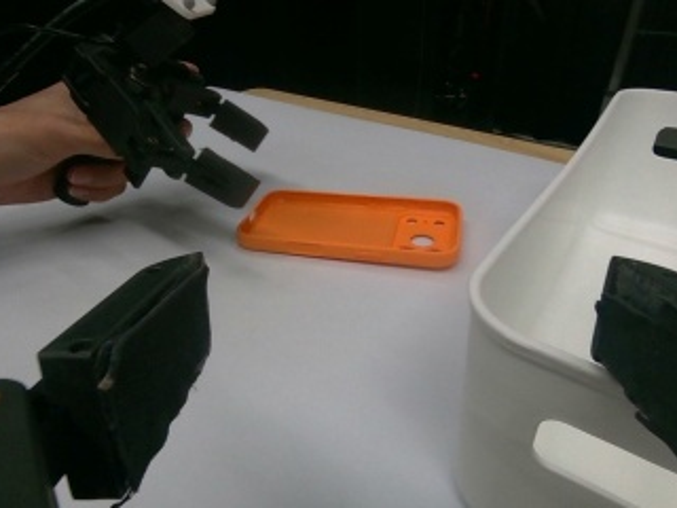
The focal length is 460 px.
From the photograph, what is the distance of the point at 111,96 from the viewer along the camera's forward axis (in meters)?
0.259

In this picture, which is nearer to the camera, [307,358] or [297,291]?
[307,358]

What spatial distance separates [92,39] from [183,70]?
6.2 centimetres

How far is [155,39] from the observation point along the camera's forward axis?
10.59 inches

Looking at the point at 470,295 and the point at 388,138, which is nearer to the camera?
the point at 470,295

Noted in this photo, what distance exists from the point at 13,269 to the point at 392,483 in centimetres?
27.8

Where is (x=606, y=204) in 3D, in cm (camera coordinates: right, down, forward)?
(19.2, -3.6, 32.0)

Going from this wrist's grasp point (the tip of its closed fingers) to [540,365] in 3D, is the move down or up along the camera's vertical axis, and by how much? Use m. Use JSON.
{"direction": "down", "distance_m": 0.020}

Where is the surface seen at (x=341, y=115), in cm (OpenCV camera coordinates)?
(0.5, -17.2, 57.1)

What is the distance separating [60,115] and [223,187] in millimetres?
104

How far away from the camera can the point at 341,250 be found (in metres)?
0.300

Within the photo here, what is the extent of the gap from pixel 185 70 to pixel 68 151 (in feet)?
0.310

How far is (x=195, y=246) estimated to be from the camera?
1.065 feet

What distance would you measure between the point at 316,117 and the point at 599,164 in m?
0.360

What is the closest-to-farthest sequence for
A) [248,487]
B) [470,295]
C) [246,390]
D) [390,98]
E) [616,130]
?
[470,295] < [248,487] < [246,390] < [616,130] < [390,98]

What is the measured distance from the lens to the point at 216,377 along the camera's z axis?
224 millimetres

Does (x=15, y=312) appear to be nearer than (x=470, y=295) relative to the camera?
No

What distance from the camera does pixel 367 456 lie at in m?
0.186

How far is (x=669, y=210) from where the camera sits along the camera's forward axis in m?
0.303

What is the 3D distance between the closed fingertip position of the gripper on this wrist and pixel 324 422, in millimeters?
113

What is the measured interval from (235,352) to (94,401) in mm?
181

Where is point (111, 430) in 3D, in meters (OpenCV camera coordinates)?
(-0.031, 0.024, 0.063)

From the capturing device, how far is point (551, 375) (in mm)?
105

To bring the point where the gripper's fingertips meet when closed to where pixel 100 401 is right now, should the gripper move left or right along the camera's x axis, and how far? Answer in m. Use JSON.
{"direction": "left", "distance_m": 0.044}

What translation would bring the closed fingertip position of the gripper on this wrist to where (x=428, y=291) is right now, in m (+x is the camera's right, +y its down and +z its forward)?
(0.041, 0.016, 0.162)

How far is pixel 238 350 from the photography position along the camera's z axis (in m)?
0.239

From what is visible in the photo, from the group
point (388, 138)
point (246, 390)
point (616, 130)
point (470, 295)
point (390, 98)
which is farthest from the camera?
point (390, 98)
